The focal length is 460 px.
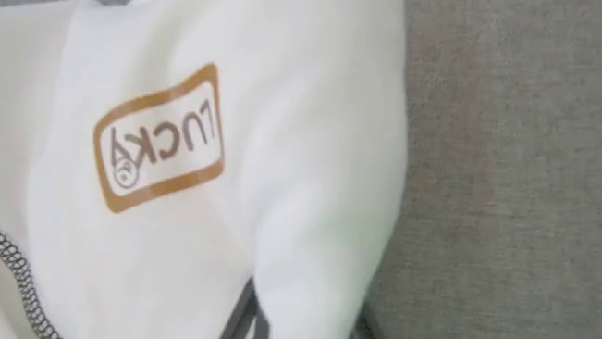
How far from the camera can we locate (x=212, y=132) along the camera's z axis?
9.2 centimetres

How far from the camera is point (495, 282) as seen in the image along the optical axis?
124mm

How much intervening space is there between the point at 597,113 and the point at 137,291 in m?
0.144

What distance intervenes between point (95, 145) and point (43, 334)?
0.056 m

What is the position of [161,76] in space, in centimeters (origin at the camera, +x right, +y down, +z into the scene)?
(-3.0, -2.0, 10.0)

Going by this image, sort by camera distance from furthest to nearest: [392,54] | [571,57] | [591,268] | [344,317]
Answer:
[571,57], [591,268], [392,54], [344,317]

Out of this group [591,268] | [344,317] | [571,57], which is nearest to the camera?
[344,317]

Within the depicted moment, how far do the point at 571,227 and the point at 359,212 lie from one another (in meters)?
0.087

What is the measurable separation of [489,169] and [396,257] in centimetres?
4.0

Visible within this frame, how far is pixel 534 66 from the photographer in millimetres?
154

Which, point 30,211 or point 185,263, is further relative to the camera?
point 30,211

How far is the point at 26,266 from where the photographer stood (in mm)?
125

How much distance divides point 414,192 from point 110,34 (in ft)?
0.306

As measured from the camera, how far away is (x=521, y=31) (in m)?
0.161

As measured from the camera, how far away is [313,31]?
0.085 metres

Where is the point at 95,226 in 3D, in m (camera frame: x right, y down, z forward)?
(-0.048, 0.013, 0.105)

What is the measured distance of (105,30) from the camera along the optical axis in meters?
0.117

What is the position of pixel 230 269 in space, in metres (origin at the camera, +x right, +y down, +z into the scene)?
(-0.015, 0.021, 0.091)

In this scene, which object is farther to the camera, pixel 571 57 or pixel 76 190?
pixel 571 57

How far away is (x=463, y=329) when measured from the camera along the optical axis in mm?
120

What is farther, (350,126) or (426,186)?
(426,186)

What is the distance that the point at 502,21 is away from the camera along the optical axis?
0.536ft

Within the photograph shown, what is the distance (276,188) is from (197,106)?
29 mm
